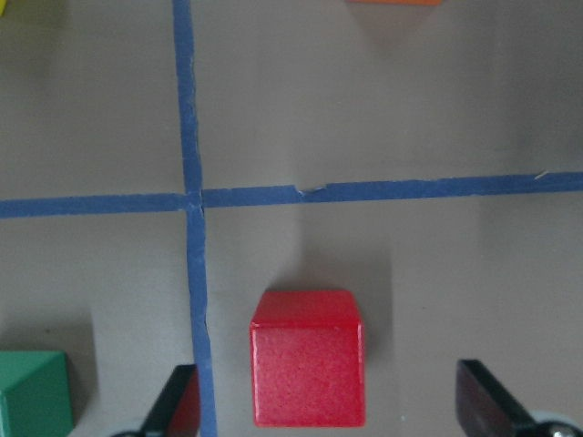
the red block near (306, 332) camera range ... 18 cm.
